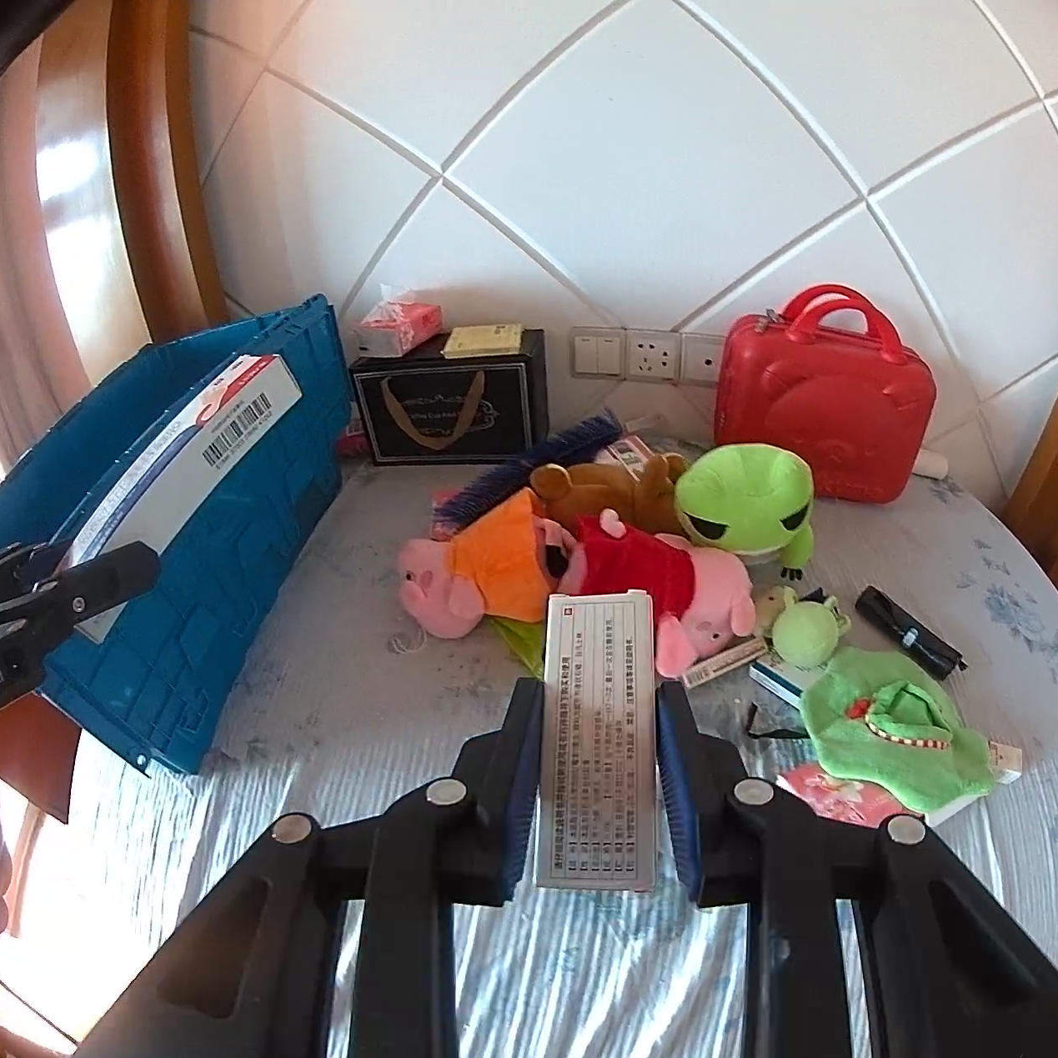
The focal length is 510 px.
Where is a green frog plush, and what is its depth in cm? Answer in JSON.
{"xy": [750, 500], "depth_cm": 41.4}
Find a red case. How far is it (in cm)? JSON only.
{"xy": [829, 400], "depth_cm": 53.2}
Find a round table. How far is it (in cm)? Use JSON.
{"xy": [1013, 667], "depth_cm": 45.8}
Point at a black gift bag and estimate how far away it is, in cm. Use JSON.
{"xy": [454, 408], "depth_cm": 65.2}
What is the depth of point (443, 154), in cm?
50.9
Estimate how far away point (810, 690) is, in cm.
41.3
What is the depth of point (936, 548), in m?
0.60
